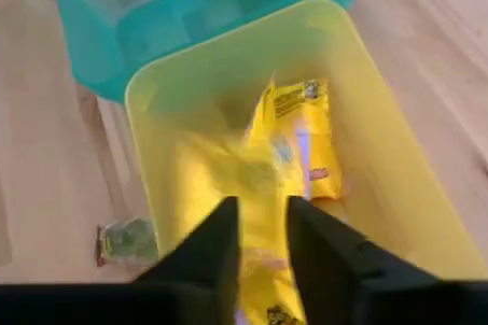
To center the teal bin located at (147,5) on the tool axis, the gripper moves 0.086 m to the left and 0.068 m up.
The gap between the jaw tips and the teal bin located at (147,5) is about 0.253 m.
